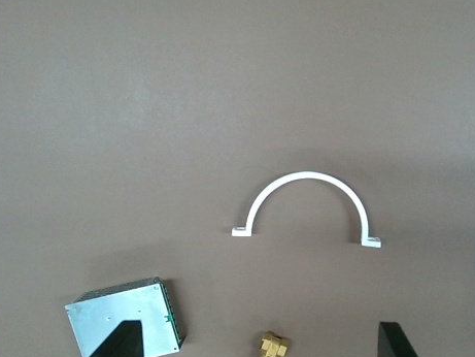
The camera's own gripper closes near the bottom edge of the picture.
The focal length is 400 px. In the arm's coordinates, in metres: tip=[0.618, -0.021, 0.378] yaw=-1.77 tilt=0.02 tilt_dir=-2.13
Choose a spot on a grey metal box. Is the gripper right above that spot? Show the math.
Grey metal box: pixel (95, 314)
Spot straight below the gripper: (272, 211)
Gap right in the image ≈ -0.236 m
Gap up in the image ≈ -0.125 m
Image right, in the arm's axes = (cos(yaw), sin(yaw)) = (cos(-1.77), sin(-1.77)) = (-0.198, -0.980)
Image up, in the arm's axes = (-sin(yaw), cos(yaw)) = (0.980, -0.198)
Move = gap right · image right + gap up · image up = -0.236 · (-0.198, -0.980) + (-0.125) · (0.980, -0.198) = (-0.076, 0.256) m
Target = tip + move = (0.618, -0.021) + (-0.076, 0.256) = (0.542, 0.235) m
Length of the move = √((-0.076)² + 0.256²) = 0.267 m
Lined up (within 0.02 m)? 0.267 ≥ 0.02, so no
